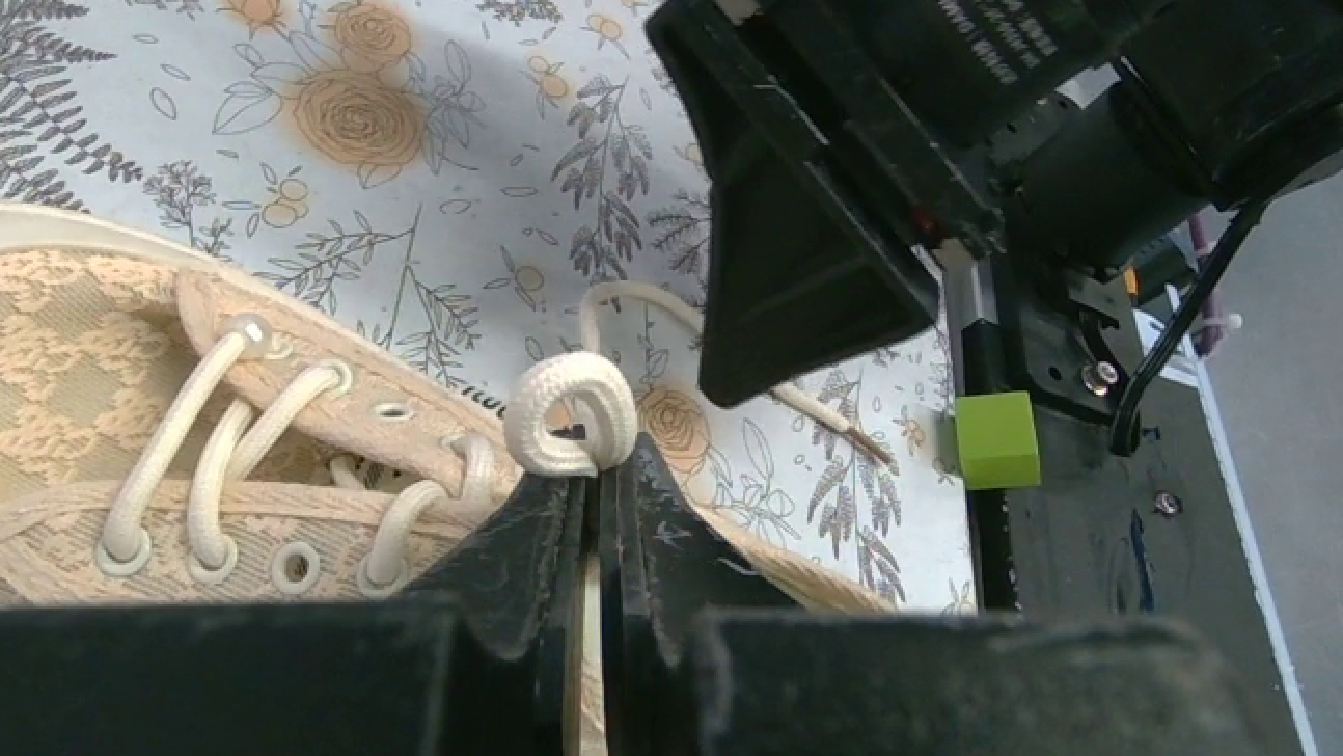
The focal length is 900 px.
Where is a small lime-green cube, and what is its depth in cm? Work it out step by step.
Pixel: (997, 422)
Edges: (994, 396), (1001, 487)
Size in the image = sqrt((1001 - 994)^2 + (487 - 396)^2) = 91 px
Physical size: about 3.2 cm
Depth = focal length * physical size / size in the image = 900 * 3.2 / 91 = 31.6 cm
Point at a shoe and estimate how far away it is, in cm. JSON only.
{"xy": [61, 422], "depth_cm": 17.9}
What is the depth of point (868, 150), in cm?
20.7
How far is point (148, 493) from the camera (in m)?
0.156
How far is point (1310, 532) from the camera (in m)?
0.377
